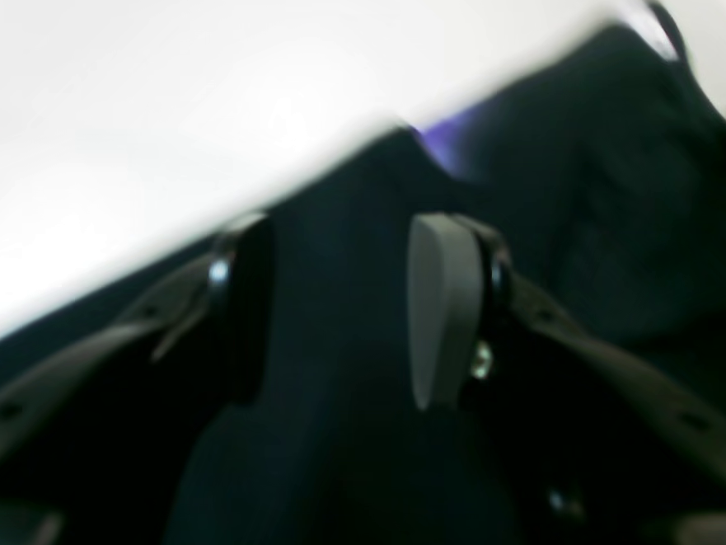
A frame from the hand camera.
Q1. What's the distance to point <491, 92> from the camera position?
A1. 0.234 m.

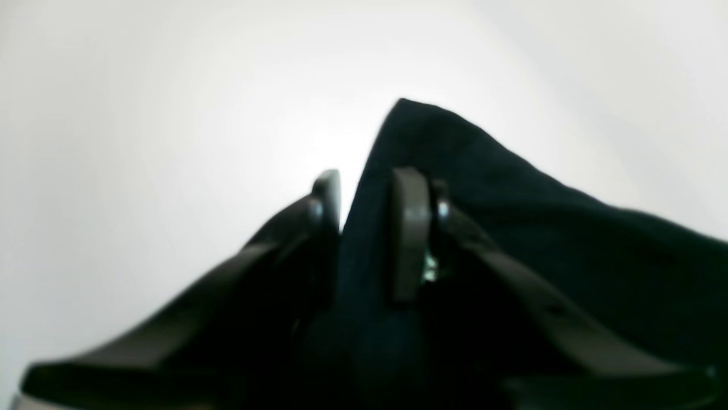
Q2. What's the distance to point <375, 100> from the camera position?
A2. 0.132 m.

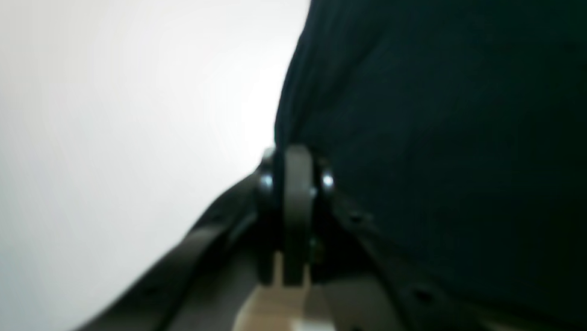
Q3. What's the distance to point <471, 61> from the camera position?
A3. 0.183 m.

